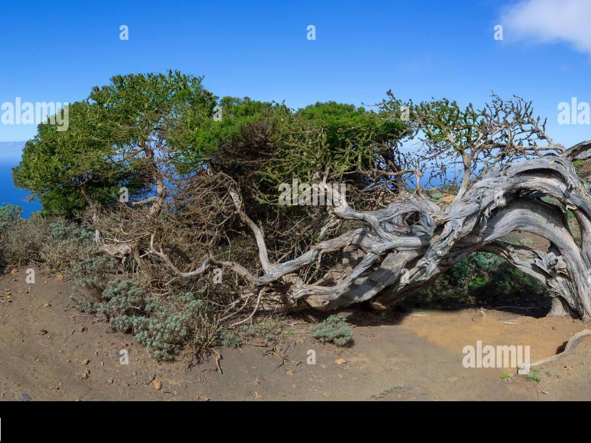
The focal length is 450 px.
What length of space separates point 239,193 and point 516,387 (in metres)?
6.47

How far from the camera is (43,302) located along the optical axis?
943 cm

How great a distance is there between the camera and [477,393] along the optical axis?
21.6 feet

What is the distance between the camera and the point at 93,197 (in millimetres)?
14007

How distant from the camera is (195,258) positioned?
32.8 feet

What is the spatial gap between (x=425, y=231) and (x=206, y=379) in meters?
4.82

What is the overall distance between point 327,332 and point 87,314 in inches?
188

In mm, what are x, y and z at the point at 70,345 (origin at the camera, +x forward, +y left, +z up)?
(7950, 3919, -2166)

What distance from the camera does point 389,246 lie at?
8389 mm

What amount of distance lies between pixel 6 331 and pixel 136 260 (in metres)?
2.50

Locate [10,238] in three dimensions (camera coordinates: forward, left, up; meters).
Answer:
(11.47, 7.13, -0.43)

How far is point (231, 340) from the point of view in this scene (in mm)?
8316

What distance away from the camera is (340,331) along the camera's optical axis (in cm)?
852

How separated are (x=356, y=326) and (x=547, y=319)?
12.9ft

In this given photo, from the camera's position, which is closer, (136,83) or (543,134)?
(543,134)

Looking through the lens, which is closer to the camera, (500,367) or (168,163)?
(500,367)

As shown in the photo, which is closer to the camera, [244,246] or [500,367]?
[500,367]

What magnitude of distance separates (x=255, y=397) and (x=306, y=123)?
5.36 m

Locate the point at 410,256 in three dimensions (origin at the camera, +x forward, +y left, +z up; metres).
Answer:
(8.94, -2.33, -0.71)

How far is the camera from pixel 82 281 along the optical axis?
916cm

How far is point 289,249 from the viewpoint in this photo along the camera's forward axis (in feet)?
35.0

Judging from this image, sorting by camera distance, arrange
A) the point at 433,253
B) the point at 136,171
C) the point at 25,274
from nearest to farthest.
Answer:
the point at 433,253 < the point at 25,274 < the point at 136,171
